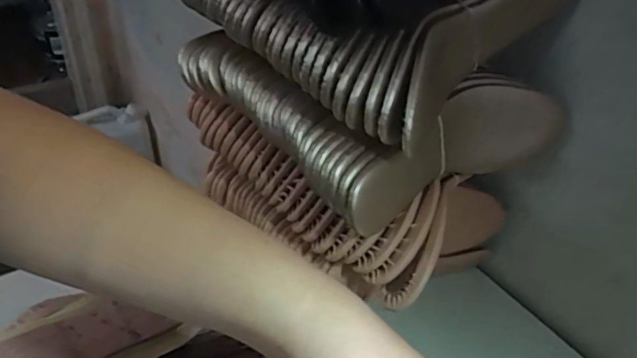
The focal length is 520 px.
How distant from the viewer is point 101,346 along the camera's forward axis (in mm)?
413

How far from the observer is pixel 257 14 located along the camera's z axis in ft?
1.247

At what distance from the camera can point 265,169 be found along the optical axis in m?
0.449

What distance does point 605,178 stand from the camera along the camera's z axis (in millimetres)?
458

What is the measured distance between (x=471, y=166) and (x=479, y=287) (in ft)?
0.605

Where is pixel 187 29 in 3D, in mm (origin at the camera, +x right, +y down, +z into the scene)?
(-339, -387, 1338)

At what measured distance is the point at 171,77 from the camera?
1.573 meters

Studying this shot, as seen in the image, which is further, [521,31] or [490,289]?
[490,289]

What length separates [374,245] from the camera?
383 mm

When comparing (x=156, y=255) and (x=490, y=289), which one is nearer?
(x=156, y=255)

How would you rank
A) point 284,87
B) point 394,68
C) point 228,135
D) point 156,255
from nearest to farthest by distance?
point 156,255 → point 394,68 → point 284,87 → point 228,135

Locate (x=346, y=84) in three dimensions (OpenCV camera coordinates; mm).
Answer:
(18, -61, 330)

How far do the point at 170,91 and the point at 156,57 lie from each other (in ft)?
0.382

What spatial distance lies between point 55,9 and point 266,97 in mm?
1716

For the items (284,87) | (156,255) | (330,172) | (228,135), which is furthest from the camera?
(228,135)

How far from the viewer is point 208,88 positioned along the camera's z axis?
1.523 feet

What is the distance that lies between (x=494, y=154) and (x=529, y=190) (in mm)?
114

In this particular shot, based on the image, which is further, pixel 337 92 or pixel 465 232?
pixel 465 232

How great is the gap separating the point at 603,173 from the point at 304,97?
281mm

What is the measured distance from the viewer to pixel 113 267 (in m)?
0.234

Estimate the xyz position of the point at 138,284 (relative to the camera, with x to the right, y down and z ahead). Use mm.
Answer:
(-82, 48, 234)

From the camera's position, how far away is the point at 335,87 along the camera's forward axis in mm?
335

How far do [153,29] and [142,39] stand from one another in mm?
105
